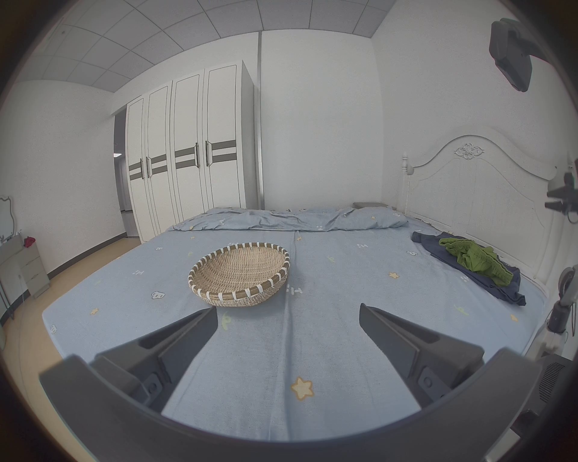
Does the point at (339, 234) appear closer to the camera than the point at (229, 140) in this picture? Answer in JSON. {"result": true}
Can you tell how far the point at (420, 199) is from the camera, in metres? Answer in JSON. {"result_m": 1.065}
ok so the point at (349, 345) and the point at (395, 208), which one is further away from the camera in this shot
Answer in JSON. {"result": "point at (395, 208)"}
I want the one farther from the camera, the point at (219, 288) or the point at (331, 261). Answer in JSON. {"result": "point at (331, 261)"}
